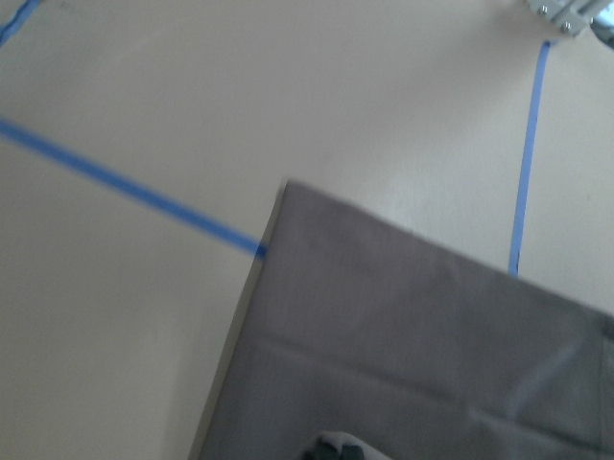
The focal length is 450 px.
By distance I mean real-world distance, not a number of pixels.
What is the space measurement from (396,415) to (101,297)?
6.61 inches

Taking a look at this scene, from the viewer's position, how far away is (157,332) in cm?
22.6

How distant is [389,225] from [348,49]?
0.173 m

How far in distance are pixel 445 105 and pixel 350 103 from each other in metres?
0.090

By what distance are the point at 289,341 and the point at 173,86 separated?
19.1 cm

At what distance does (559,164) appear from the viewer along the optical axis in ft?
1.261

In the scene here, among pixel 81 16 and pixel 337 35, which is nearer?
pixel 81 16

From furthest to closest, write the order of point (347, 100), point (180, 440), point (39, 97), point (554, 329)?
point (347, 100) → point (554, 329) → point (39, 97) → point (180, 440)

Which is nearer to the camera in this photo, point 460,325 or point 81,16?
point 460,325

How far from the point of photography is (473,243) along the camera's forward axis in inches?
12.31

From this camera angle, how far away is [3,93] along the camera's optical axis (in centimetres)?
26.8

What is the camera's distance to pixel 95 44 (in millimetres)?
306

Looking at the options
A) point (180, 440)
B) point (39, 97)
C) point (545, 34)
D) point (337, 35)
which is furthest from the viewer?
point (545, 34)

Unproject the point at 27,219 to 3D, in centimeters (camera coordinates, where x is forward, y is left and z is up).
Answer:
(23.5, 14.8, 0.7)

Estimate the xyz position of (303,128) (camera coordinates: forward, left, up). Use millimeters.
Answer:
(323, 3, 75)

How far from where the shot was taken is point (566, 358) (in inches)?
11.32

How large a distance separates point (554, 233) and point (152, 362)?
0.980 feet

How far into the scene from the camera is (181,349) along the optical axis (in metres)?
0.225

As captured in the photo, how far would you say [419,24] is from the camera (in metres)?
0.432

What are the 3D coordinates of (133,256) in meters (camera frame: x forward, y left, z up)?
(0.242, 0.094, -0.013)

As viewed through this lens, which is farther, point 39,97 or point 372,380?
point 39,97

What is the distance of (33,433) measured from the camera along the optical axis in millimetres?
191

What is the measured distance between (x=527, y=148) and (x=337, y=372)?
267mm
